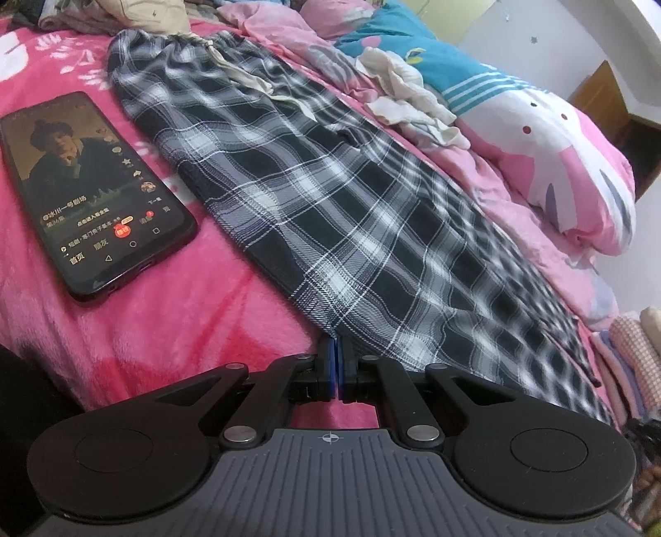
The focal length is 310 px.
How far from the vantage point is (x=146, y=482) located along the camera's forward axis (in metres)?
0.040

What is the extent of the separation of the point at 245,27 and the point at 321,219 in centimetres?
73.5

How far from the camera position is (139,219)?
122 mm

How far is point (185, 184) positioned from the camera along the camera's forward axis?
6.06 inches

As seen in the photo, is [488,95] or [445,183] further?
[488,95]

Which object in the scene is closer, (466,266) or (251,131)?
(251,131)

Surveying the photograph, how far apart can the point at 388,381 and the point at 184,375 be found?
7.9 cm

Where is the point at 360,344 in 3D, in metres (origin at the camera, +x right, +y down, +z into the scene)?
(0.015, 0.036, 0.156)

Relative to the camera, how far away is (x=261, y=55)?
0.430m

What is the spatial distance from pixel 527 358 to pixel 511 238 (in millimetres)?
400

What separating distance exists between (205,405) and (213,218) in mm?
106

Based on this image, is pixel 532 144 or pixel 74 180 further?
pixel 532 144

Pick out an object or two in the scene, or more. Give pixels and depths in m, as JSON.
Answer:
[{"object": "crumpled cream garment", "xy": [409, 95], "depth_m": 0.608}, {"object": "pink quilt", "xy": [537, 165], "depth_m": 0.612}, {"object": "phone", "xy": [87, 194], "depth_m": 0.109}, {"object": "pink fleece blanket", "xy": [174, 331], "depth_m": 0.114}]

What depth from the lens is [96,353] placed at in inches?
3.75

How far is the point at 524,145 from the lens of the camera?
0.604m

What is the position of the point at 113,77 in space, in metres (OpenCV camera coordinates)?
(-0.181, -0.162, 0.169)

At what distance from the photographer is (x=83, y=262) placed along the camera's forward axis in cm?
9.5

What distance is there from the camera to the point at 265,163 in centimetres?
20.0
